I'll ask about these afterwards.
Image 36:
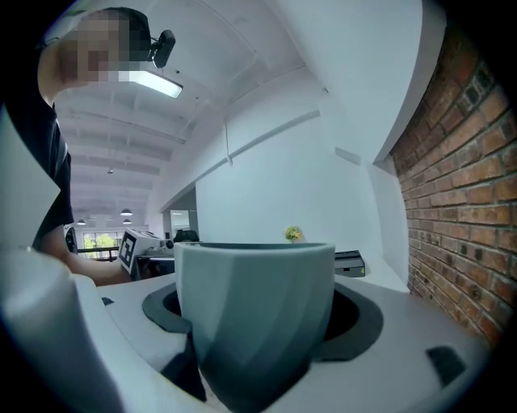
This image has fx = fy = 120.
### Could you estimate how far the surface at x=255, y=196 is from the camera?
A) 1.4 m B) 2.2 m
A)

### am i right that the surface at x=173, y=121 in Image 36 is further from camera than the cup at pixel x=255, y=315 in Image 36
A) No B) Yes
B)

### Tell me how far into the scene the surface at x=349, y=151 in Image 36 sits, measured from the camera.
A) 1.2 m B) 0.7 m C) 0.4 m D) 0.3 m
B)

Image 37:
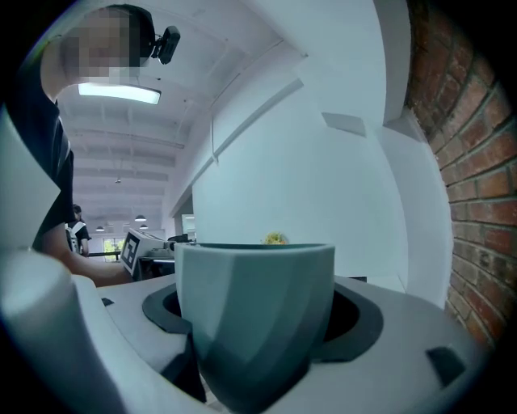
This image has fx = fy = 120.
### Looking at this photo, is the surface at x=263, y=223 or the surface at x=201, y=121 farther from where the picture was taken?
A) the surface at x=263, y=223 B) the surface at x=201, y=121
B)

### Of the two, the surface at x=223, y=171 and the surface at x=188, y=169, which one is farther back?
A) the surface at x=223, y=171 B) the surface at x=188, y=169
B)

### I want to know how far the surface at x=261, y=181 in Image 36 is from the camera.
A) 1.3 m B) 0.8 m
A)

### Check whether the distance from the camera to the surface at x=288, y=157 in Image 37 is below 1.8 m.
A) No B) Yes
B)

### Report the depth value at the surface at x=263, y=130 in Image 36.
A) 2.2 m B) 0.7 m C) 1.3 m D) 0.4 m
C)

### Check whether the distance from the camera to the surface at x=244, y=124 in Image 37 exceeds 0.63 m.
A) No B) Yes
B)

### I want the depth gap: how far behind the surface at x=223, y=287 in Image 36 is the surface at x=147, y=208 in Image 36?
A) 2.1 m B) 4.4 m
B)

